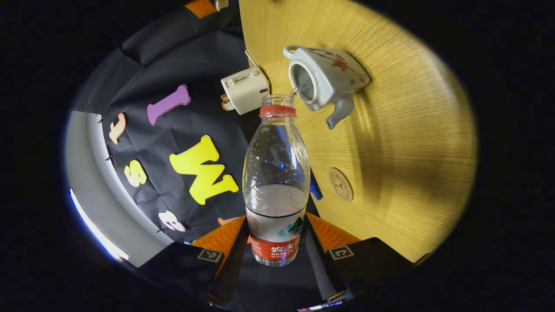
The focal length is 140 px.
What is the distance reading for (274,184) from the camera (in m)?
0.092

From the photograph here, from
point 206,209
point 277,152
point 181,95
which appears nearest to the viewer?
point 277,152

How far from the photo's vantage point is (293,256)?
11.6cm

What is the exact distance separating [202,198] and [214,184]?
0.422 ft

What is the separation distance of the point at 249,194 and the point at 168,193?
2.784ft

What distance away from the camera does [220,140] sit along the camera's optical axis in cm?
59.3

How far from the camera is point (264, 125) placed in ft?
0.316

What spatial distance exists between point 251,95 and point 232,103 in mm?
70

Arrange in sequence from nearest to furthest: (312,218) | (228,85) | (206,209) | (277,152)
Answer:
(277,152) < (312,218) < (228,85) < (206,209)

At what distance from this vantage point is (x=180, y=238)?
718 mm

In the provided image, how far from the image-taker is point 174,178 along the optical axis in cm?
60.9

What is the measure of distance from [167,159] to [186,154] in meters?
0.153

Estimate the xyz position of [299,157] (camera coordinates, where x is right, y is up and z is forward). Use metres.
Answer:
(0.015, 0.001, 0.096)

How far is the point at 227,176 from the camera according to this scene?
0.622 metres

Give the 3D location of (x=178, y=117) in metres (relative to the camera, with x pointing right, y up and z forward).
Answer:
(-0.515, 0.248, 0.557)

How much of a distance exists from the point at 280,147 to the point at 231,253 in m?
0.089

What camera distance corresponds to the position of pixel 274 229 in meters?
0.094

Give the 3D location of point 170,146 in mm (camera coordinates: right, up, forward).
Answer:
(-570, 78, 578)

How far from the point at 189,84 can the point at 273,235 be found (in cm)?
80.5

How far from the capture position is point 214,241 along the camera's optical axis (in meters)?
0.079

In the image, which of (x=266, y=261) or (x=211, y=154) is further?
(x=211, y=154)

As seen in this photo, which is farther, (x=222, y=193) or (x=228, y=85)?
(x=222, y=193)
